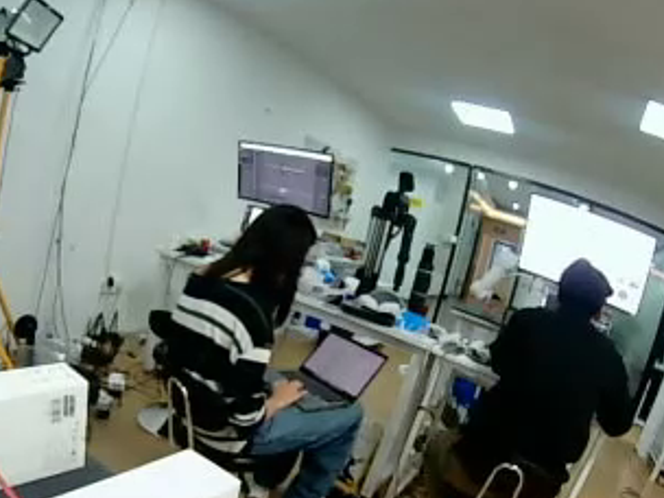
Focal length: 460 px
1. What's the camera depth reading for the surface at (444, 112)? I need it in feet.
The camera is 15.8 feet from the surface at (444, 112).
2. What's the camera depth reading for the surface at (49, 368)? I need it in feet.
The camera is 1.4 feet from the surface at (49, 368).
3. What's the camera depth reading for the surface at (90, 160)? I need it in feet.
The camera is 8.4 feet from the surface at (90, 160).
4. What's the camera depth reading for the surface at (3, 57)? I need it in feet.
The camera is 4.9 feet from the surface at (3, 57).
5. What's the camera depth reading for the surface at (424, 459)? I need it in feet.
The camera is 5.0 feet from the surface at (424, 459).
6. What's the camera depth reading for the surface at (36, 119)? I need it in feet.
The camera is 7.2 feet from the surface at (36, 119).
7. How much distance lies between the surface at (49, 368) and the surface at (3, 57), point to point? I need it in feet.
~5.9 feet
8. How much distance separates the camera from the surface at (49, 313)? I need it in feet.
I'd say 8.0 feet.
